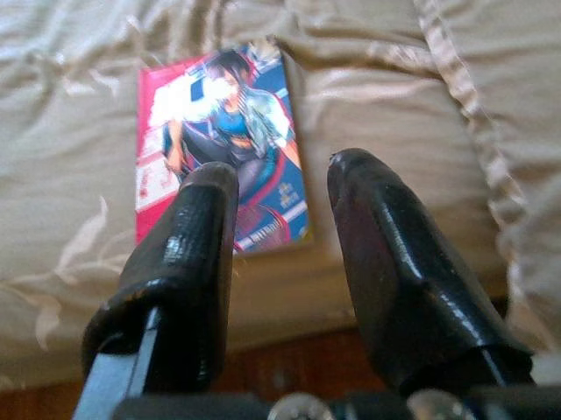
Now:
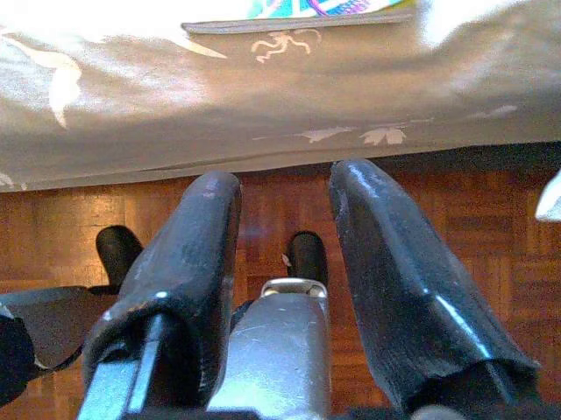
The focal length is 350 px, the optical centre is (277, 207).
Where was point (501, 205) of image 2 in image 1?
hidden
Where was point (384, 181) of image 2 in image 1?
on the gripper
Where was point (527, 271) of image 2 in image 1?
out of view
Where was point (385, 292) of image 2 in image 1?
on the gripper
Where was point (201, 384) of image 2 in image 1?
on the gripper
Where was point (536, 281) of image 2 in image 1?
out of view
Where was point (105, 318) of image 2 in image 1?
on the gripper
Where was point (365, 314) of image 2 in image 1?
on the gripper
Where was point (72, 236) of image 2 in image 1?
out of view
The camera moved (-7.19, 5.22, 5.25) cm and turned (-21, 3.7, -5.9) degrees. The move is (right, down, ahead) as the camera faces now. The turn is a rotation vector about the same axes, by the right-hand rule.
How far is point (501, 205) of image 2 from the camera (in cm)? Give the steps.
Match in image 1: hidden, so can't triangulate
Depth ≈ 66.9 cm
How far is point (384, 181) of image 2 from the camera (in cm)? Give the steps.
Match in image 1: it moves with the camera, so can't triangulate
Depth ≈ 8.0 cm
